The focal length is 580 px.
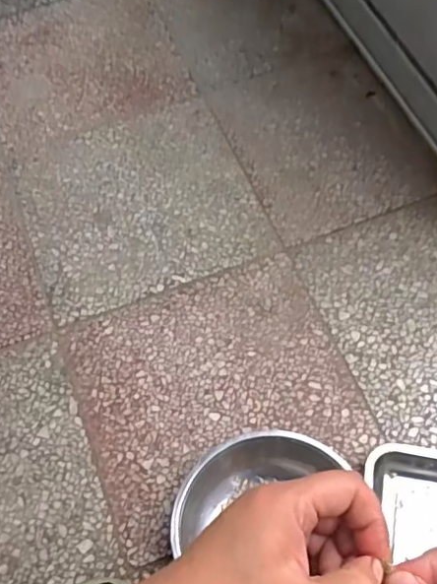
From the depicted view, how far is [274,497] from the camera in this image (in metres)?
0.253

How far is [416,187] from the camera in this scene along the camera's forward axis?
104.2 centimetres

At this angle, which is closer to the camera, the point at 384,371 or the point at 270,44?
the point at 384,371

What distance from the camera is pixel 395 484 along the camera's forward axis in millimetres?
772

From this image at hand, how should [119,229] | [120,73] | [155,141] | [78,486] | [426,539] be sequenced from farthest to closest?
[120,73]
[155,141]
[119,229]
[78,486]
[426,539]

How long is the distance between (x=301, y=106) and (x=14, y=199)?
0.571 metres

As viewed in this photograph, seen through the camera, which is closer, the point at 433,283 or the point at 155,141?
the point at 433,283

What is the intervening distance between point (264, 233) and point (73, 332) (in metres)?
0.362

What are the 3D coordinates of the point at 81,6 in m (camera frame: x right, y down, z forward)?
(-0.309, -0.627, 1.409)

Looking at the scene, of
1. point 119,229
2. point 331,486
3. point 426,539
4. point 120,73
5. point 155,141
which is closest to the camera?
point 331,486

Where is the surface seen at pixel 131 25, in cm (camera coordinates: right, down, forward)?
(-19.0, -56.6, 135.7)

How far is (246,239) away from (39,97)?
569 millimetres

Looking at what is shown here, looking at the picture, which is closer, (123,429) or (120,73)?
(123,429)

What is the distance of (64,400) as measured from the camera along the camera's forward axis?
866mm

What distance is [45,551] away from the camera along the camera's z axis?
2.438 feet

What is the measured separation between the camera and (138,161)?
1121mm

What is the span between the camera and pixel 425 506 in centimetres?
75.0

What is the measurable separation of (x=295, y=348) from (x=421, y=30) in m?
0.582

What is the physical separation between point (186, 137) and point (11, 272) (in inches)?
16.43

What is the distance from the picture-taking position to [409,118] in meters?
1.131

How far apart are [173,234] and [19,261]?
0.893 feet

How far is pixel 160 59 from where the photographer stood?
1289 mm

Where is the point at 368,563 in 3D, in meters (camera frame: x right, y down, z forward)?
(0.068, 0.123, 0.247)
